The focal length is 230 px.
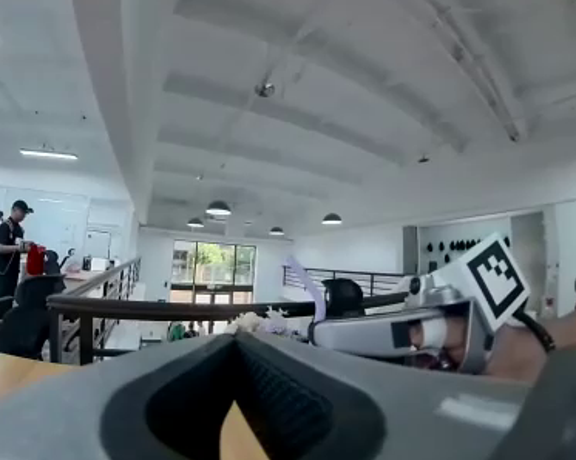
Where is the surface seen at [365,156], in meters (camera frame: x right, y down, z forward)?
(1.918, -1.760, 5.591)

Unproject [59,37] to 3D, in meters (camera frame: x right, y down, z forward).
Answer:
(-2.646, -2.433, 1.445)

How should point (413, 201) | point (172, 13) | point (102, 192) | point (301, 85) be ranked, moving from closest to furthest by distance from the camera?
1. point (172, 13)
2. point (301, 85)
3. point (102, 192)
4. point (413, 201)

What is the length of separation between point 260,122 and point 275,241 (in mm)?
4131

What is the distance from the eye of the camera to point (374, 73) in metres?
2.927

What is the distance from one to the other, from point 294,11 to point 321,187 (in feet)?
17.574

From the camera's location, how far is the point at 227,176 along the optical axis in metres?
5.977

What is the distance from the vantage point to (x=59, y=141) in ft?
10.867

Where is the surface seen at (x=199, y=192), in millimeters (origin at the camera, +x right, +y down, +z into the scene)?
(-2454, -1080, 6164)

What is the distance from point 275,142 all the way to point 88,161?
4404 millimetres

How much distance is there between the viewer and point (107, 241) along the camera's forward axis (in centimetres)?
444.8

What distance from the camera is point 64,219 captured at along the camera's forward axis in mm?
3717

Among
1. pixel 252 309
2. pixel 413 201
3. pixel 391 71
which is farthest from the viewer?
pixel 413 201

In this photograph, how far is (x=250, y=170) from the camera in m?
5.865

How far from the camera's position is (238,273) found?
671.4 centimetres

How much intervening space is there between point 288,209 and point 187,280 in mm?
3859

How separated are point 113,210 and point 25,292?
5021 mm

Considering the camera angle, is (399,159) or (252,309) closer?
(252,309)

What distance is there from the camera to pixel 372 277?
6.802 metres

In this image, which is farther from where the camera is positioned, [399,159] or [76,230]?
[399,159]

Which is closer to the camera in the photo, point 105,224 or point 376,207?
point 105,224

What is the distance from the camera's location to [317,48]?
2.456 metres

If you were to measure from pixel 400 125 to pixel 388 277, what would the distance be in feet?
13.433
